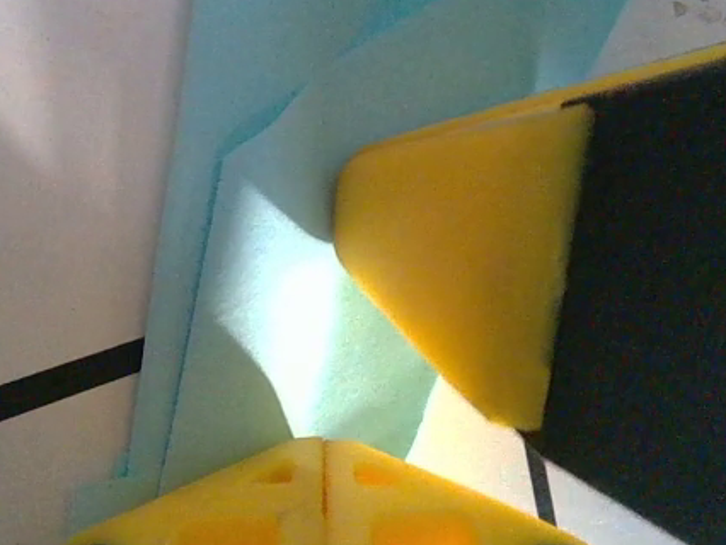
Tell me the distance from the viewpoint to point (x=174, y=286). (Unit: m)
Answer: 0.084 m
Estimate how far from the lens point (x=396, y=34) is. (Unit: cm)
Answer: 9.9 cm
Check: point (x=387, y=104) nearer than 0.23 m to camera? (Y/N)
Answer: Y
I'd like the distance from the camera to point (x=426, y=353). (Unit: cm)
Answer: 8.0 cm
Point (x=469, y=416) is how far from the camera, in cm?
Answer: 11.3 cm
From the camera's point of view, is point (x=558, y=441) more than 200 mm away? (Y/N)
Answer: N
